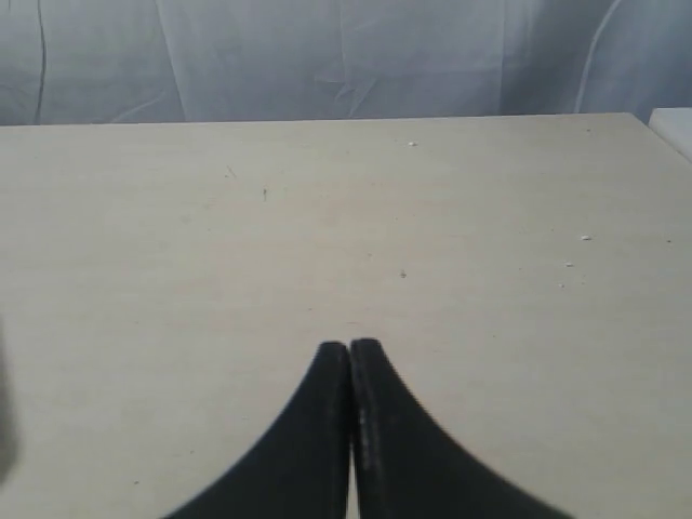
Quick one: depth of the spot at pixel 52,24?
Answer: 75.7 centimetres.
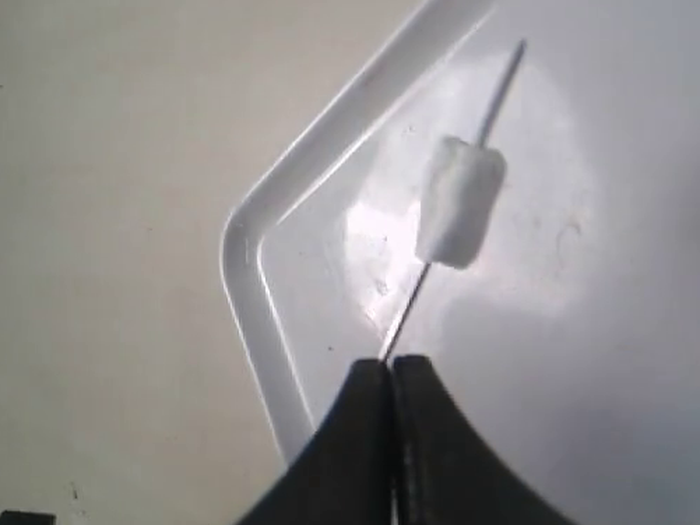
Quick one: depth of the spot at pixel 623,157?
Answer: 18.9 centimetres.
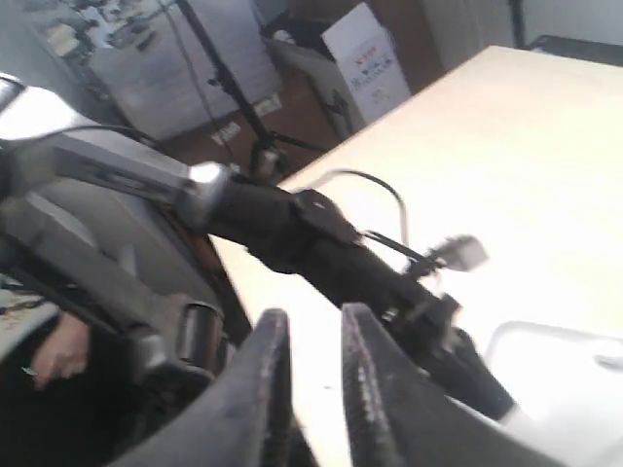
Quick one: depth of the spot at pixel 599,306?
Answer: 51.1 centimetres.
